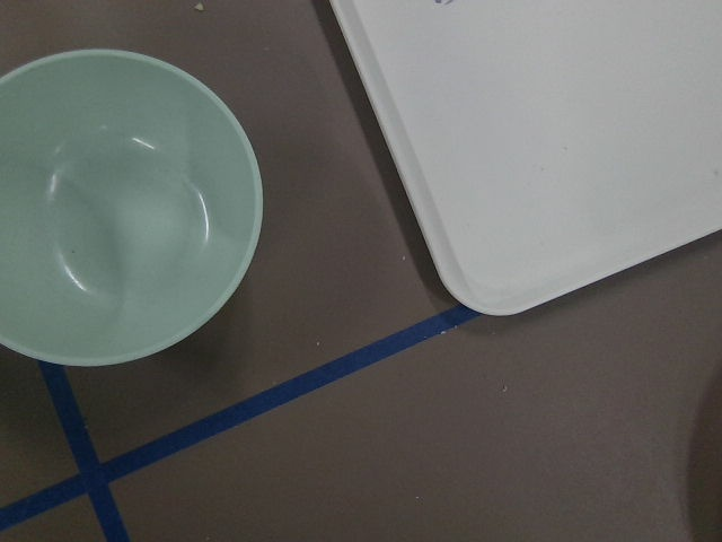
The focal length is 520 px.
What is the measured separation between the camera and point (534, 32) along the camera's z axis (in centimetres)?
30.9

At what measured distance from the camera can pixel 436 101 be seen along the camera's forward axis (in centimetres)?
29.6

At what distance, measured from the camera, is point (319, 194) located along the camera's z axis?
284 millimetres

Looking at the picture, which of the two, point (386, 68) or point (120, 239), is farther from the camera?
point (386, 68)

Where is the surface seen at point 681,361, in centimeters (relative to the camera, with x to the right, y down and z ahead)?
(18.2, 5.0, 29.6)

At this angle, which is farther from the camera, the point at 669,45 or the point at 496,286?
the point at 669,45

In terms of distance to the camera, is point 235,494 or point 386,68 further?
point 386,68

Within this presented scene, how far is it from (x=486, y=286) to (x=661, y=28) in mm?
199

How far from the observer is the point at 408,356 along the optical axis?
0.279 meters

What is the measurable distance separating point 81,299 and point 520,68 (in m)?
0.267

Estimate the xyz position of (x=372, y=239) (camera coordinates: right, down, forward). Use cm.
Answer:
(0.6, -1.8, 28.4)

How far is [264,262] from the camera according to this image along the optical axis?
0.276m

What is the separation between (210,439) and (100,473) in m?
0.054

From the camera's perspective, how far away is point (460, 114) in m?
0.297

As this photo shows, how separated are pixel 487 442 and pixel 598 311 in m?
0.096

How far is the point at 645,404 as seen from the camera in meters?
0.291

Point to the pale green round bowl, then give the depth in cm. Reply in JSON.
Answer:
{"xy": [114, 202], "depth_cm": 25.7}

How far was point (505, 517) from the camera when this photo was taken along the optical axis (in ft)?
0.902
